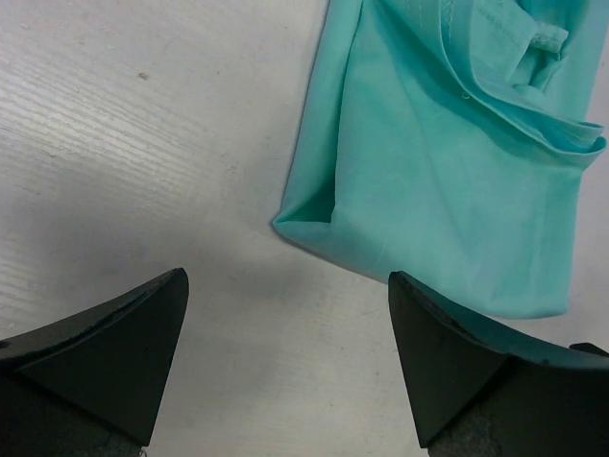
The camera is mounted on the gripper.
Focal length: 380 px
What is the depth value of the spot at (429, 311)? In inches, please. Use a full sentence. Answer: From the lens, the spot at (429, 311) is about 4.0 inches away.
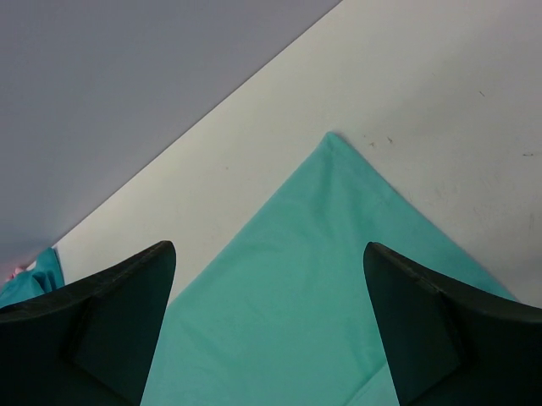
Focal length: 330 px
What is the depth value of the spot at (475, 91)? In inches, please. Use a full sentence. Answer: From the lens, the spot at (475, 91) is about 10.6 inches away.
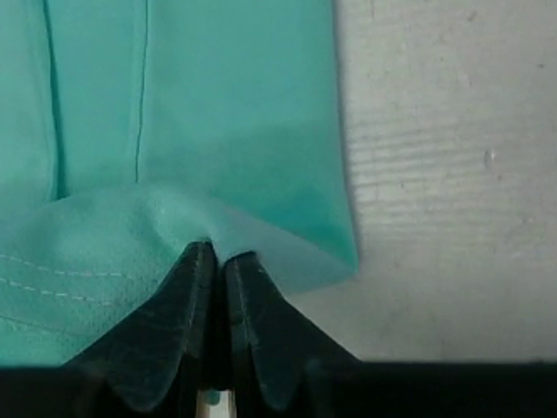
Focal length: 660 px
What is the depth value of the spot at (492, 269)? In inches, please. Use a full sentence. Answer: From the lens, the spot at (492, 269) is about 8.9 inches away.
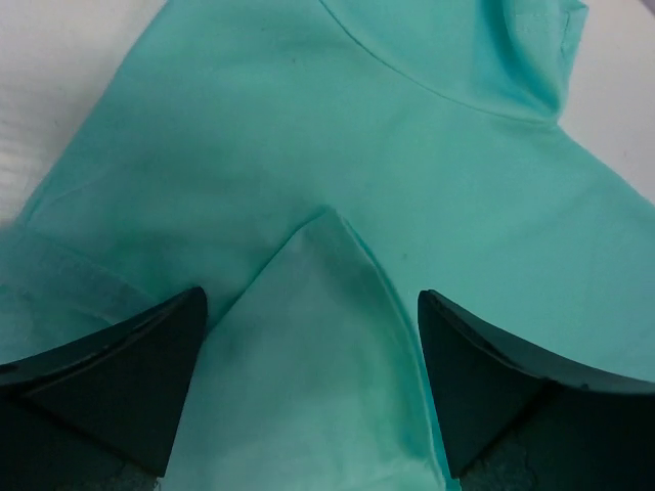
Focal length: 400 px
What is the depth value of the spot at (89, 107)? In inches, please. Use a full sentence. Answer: From the lens, the spot at (89, 107) is about 5.0 inches away.
